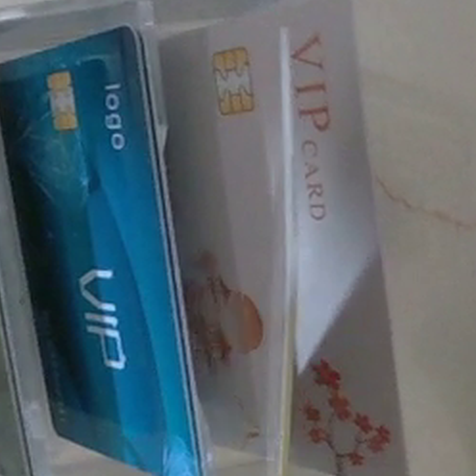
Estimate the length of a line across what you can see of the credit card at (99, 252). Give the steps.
Physical size ≈ 8.4 cm
Edges: (64, 45), (136, 467)
Apparent size = √((136 - 64)² + (467 - 45)²) = 428 px
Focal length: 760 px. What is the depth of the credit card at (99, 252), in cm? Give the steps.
Distance = focal length · physical size / apparent size = 760 · 8.4 / 428 = 14.9 cm
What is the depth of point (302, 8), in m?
0.124
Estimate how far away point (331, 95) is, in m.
0.125
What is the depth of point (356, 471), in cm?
13.9
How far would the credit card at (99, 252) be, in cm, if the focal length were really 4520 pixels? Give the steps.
Distance = focal length · physical size / apparent size = 4520 · 8.4 / 428 = 88.7 cm
